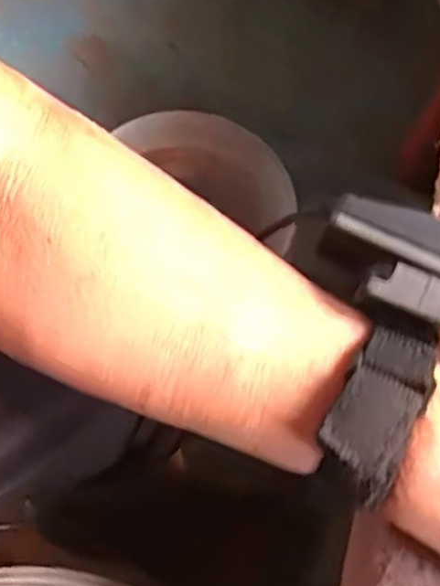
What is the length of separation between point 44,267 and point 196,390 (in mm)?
64

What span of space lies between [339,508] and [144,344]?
59.2 centimetres

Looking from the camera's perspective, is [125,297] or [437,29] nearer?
[125,297]

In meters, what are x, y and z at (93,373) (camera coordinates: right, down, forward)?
(-0.043, 0.027, 0.244)

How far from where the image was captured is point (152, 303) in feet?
0.741

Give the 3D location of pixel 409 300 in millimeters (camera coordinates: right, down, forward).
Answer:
(59, 2, 226)

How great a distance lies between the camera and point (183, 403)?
0.237 metres

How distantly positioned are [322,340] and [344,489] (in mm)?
568

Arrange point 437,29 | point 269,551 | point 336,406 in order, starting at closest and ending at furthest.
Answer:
point 336,406 < point 269,551 < point 437,29

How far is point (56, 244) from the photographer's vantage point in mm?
228

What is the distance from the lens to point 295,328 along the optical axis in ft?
0.760

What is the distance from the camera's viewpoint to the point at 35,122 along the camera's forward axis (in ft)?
0.773

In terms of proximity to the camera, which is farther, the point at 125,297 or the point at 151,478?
the point at 151,478

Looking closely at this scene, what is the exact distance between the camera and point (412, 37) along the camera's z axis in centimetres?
100.0

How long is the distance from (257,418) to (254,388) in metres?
0.010

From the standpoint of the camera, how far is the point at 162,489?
2.775ft

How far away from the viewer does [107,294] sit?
22.8 cm

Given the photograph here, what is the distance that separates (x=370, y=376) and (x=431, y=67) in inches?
34.79

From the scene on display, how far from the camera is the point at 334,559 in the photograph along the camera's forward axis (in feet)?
2.530

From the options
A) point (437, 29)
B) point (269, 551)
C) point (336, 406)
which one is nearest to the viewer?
point (336, 406)

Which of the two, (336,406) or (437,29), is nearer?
(336,406)

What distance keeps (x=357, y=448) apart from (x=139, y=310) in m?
0.078

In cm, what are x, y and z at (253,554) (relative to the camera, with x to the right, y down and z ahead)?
(3.6, 28.4, 80.7)
